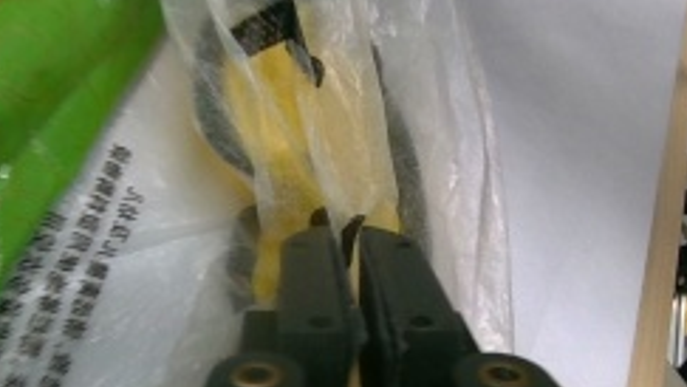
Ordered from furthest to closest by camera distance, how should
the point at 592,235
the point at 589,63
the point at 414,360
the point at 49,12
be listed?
the point at 589,63 > the point at 592,235 > the point at 49,12 > the point at 414,360

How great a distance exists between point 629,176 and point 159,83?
158 millimetres

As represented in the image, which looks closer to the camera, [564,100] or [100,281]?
[100,281]

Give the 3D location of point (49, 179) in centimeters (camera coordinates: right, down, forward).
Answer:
(-4.8, -0.2, 9.7)

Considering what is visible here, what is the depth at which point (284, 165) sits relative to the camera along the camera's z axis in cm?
10.1

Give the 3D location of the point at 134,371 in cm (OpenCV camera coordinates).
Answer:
(-3.5, 3.0, 9.8)

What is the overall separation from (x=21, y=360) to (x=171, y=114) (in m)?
0.055

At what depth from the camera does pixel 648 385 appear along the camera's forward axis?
17.8 cm

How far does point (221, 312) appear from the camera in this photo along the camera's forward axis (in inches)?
3.90

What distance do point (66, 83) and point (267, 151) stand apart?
3.5 centimetres

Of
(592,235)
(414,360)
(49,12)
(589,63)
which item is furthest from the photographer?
(589,63)

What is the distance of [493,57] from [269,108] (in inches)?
4.41

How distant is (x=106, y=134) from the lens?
11.4 cm

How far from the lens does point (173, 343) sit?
103 millimetres

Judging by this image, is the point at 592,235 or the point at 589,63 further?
the point at 589,63

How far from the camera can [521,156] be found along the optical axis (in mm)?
183

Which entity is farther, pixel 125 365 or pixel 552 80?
pixel 552 80

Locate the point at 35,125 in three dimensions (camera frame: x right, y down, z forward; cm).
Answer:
(-4.9, -1.1, 9.5)

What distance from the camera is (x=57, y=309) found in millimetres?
97

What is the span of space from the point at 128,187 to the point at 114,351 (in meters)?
0.031

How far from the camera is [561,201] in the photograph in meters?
0.186

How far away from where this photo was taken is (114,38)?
0.342ft

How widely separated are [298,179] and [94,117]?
0.126 feet
